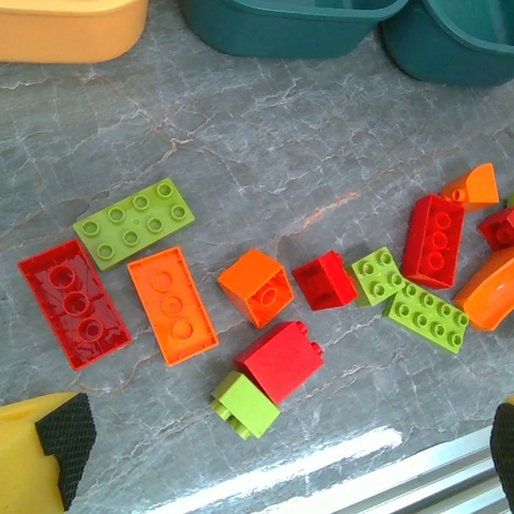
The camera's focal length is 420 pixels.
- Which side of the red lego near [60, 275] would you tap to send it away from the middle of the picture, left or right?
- Right.
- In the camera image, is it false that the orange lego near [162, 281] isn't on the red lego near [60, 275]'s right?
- Yes.
